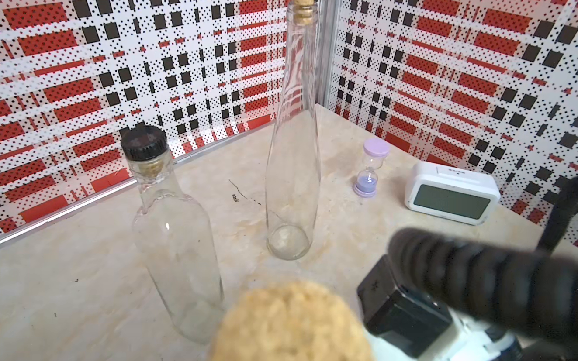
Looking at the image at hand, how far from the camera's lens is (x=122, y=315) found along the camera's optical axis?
1.248ft

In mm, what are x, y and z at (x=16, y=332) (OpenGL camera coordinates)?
(-342, -179, -358)

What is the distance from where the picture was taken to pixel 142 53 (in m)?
0.517

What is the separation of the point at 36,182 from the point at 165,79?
0.913ft

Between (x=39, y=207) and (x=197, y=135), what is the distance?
0.321m

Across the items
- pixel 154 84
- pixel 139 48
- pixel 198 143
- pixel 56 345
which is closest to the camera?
pixel 56 345

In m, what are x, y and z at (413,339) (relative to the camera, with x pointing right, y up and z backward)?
(0.053, -0.064, -0.124)

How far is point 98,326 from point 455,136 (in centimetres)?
70.3

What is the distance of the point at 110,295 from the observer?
0.398 m

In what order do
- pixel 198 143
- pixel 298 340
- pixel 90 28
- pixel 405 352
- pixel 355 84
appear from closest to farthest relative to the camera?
1. pixel 298 340
2. pixel 405 352
3. pixel 90 28
4. pixel 198 143
5. pixel 355 84

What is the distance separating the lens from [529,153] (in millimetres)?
545

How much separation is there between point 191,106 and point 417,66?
48.7cm

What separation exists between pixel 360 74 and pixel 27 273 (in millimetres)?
749

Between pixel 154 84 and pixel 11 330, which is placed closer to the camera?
pixel 11 330

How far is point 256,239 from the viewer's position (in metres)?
0.480

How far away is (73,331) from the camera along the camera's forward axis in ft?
1.190

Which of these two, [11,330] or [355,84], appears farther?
[355,84]

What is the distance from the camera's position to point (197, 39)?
1.870ft

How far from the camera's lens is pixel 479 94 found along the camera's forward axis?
1.868ft

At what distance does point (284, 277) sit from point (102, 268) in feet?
0.884

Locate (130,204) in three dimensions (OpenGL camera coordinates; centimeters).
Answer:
(-28.3, -4.2, -52.1)

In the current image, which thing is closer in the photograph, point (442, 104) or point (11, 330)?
point (11, 330)
